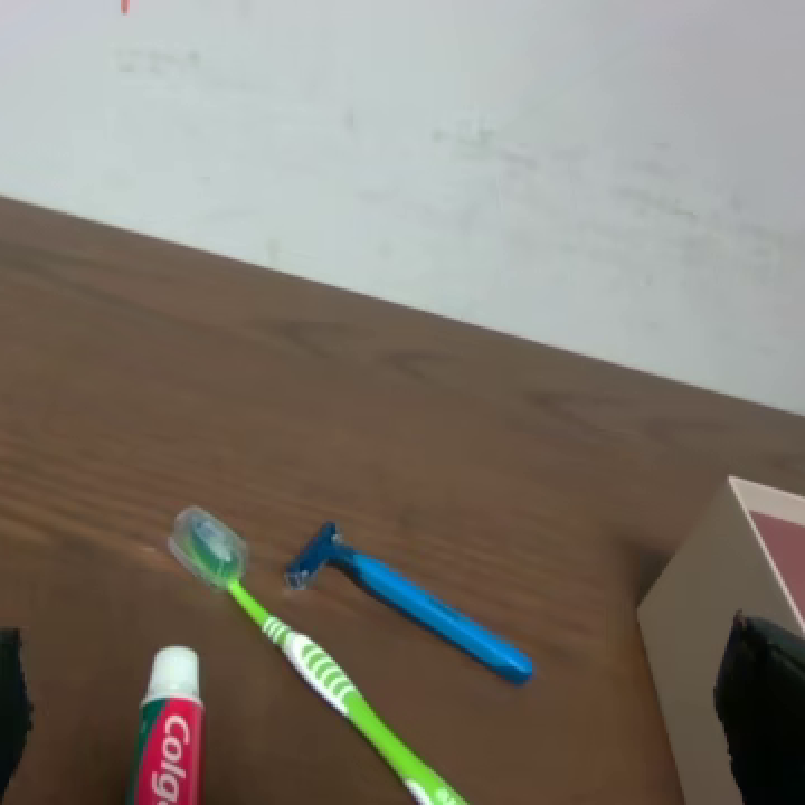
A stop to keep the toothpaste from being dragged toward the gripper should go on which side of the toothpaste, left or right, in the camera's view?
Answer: Right
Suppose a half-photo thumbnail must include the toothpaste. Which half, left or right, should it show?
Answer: Left
